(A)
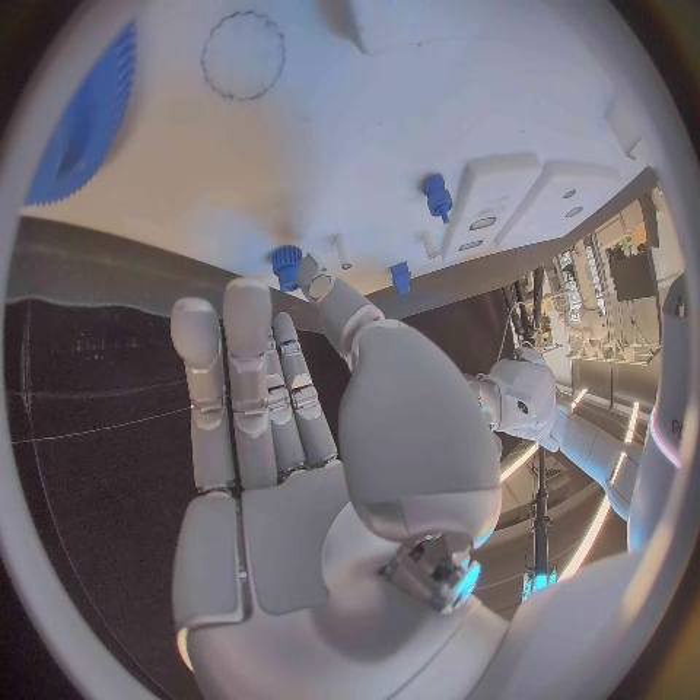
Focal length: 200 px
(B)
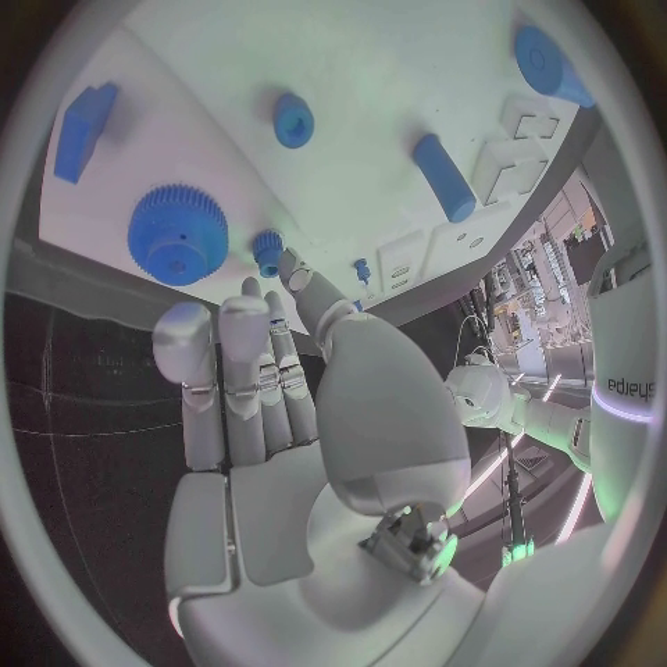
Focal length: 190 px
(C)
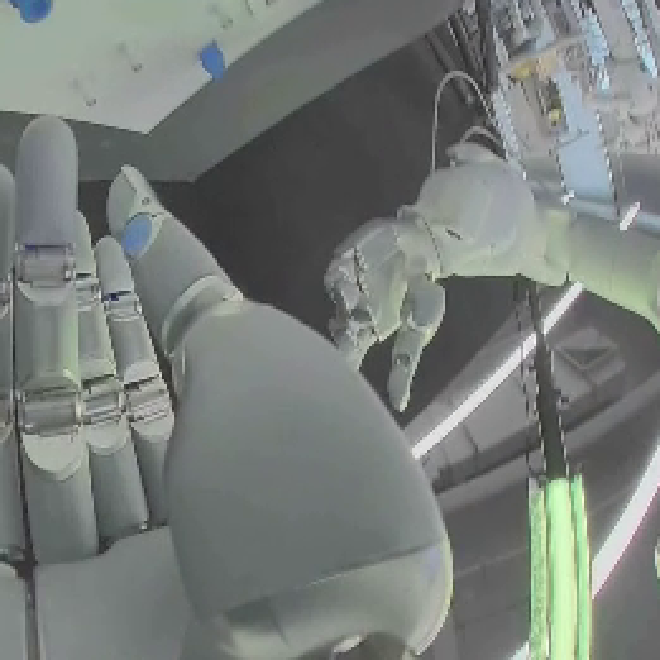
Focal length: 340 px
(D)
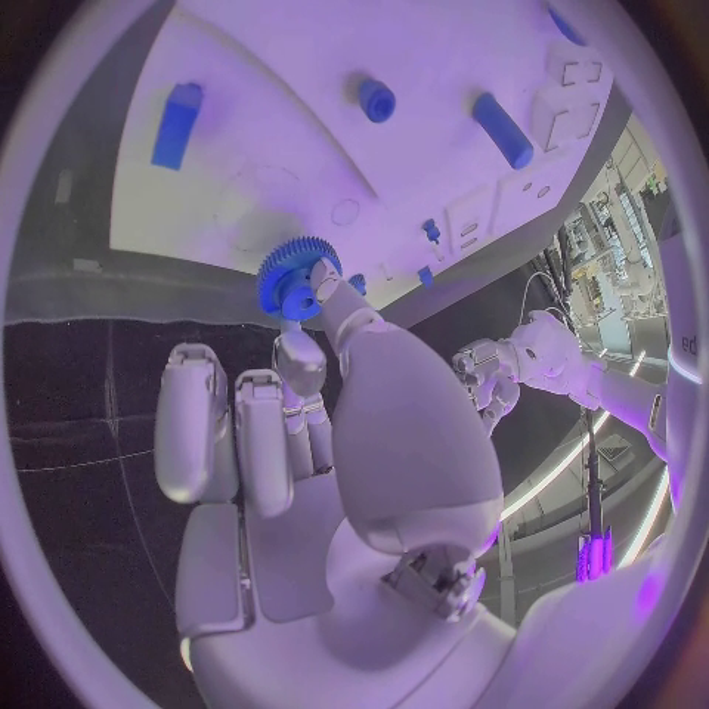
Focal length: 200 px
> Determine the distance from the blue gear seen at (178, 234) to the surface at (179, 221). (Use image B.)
0.5 centimetres
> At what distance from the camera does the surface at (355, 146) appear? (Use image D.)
8.1 centimetres
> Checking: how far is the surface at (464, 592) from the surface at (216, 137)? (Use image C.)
305.7 centimetres
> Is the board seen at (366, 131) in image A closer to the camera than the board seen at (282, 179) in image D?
yes
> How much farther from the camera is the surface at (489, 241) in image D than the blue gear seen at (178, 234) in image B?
19.3 centimetres
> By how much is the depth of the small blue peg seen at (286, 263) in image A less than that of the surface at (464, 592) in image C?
236.2 centimetres
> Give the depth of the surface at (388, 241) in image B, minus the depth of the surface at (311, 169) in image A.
9.4 centimetres
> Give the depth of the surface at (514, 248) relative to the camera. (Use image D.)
32.5 centimetres
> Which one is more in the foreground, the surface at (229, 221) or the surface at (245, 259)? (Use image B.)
the surface at (229, 221)
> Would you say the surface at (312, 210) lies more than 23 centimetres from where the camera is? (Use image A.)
no
